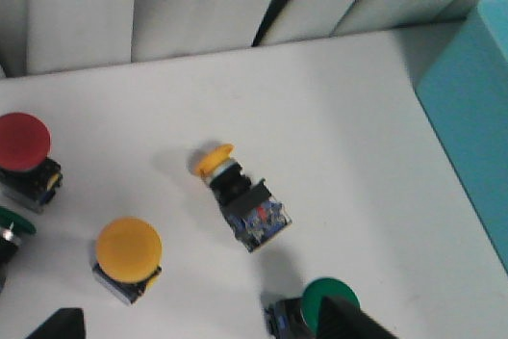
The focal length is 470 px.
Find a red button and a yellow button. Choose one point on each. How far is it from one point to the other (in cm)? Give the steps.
Red button: at (16, 140), depth ≈ 29.2 cm
Yellow button: at (128, 249), depth ≈ 27.9 cm
Gap in the image plane ≈ 9.7 cm
Depth gap = 29.2 - 27.9 = 1.3 cm
Distance = √(gap in the image plane² + depth gap²) = √(9.7² + 1.3²) = 9.8 cm
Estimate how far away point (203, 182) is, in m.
0.388
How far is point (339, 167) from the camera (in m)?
0.422
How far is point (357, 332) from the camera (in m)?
0.095
